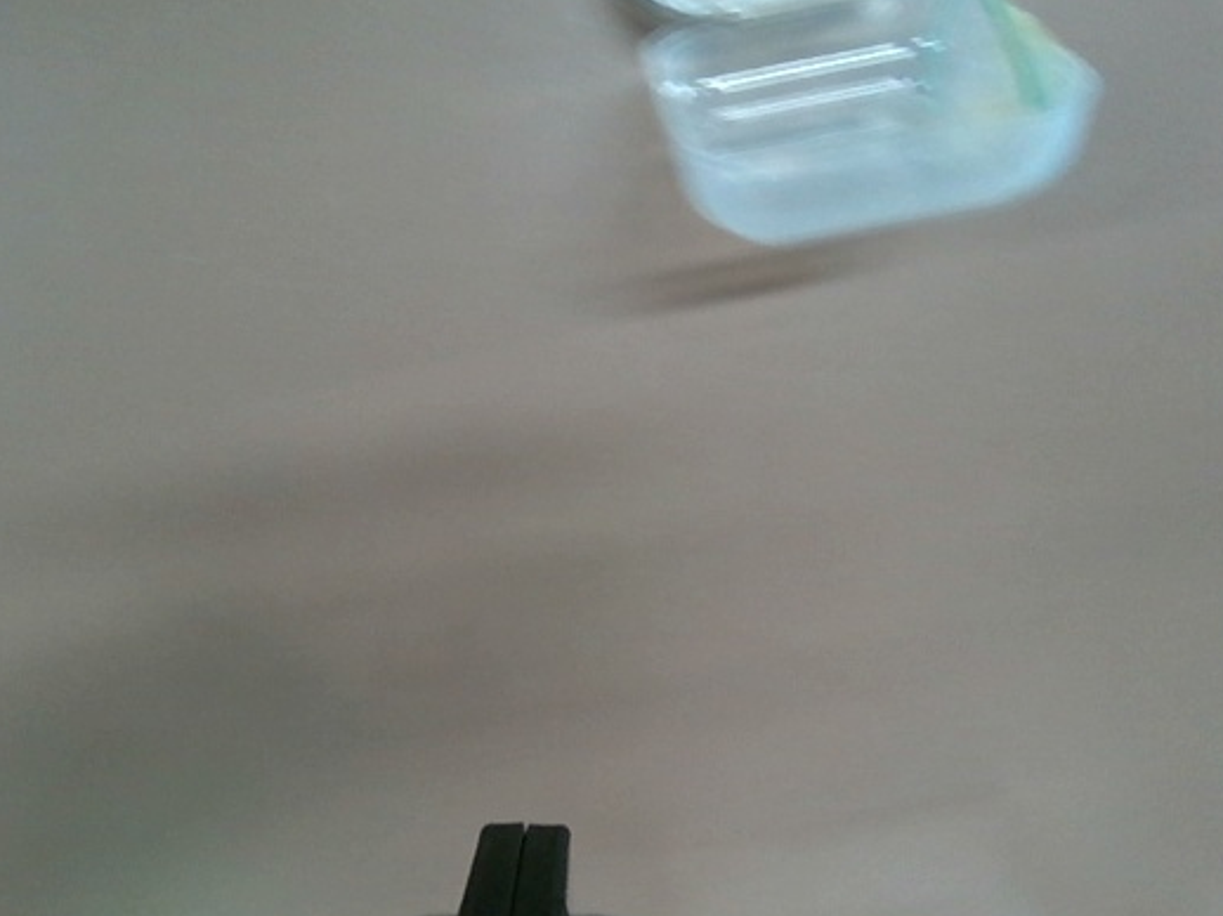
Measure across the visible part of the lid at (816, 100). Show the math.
True span ~ 16.0 cm
Edges: (652, 100), (1096, 100)
Span in the image = 1096 - 652 = 444 px
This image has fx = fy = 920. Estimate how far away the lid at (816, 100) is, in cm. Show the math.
Distance from the camera = focal length * true span / span in the image = 920 * 16.0 / 444 = 33.2 cm
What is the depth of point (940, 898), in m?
0.45
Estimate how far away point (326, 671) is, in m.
0.40
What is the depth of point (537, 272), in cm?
34.3
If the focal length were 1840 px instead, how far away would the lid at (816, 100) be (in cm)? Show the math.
Distance from the camera = focal length * true span / span in the image = 1840 * 16.0 / 444 = 66.3 cm
